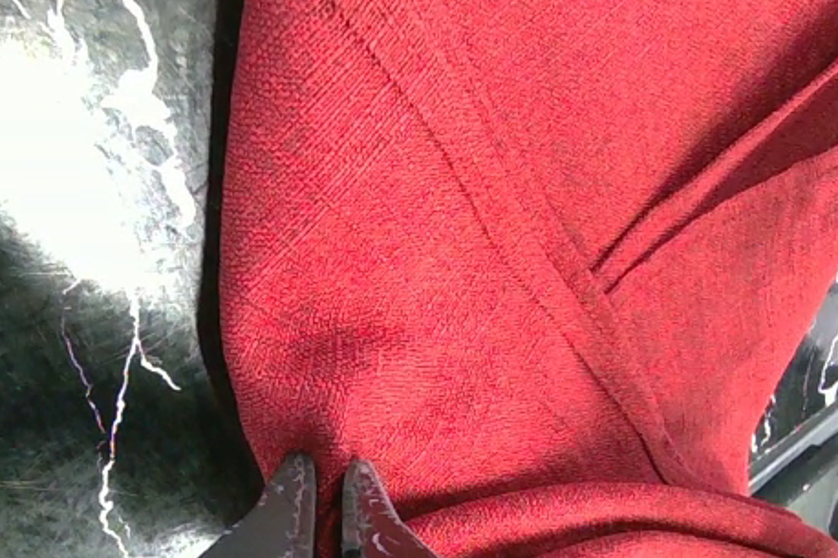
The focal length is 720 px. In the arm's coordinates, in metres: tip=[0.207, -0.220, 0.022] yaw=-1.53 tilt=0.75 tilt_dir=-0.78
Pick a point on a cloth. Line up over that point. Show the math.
Cloth: pixel (555, 182)
Where the gripper would land: (335, 474)
Offset right in the image ≈ 0.059 m
Offset up in the image ≈ 0.056 m
Image right, in the arm's axes = (cos(yaw), sin(yaw)) = (cos(-1.53), sin(-1.53)) = (0.041, -0.999)
Image up, in the arm's axes = (-sin(yaw), cos(yaw)) = (0.999, 0.041)
Move = offset right · image right + offset up · image up = 0.059 · (0.041, -0.999) + 0.056 · (0.999, 0.041) = (0.058, -0.057) m
Goal = tip + move = (0.207, -0.220) + (0.058, -0.057) = (0.265, -0.277) m
Distance to move = √(0.058² + (-0.057)²) = 0.081 m
Already lined up (within 0.02 m)? 0.081 ≥ 0.02, so no
